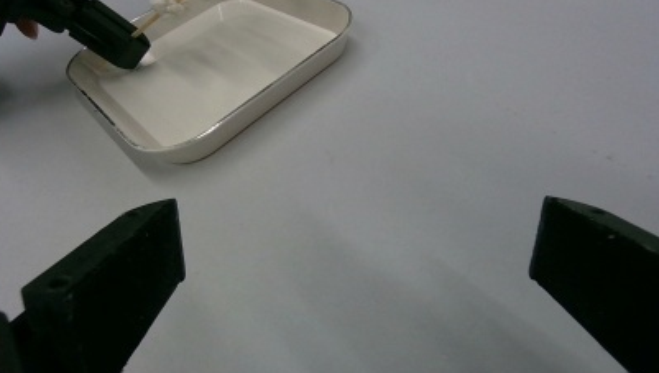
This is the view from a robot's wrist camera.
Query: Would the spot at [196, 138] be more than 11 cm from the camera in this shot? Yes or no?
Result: Yes
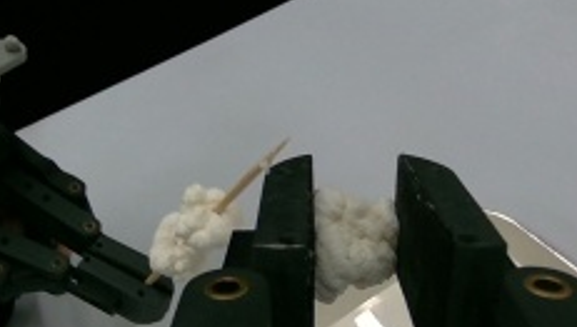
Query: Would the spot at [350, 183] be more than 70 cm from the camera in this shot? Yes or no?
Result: No
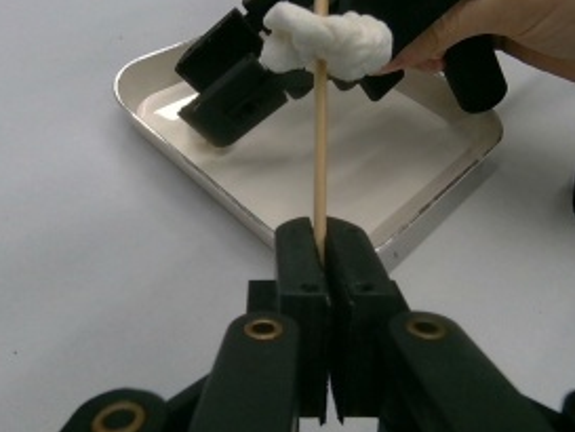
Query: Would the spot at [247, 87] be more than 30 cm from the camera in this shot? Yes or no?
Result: No
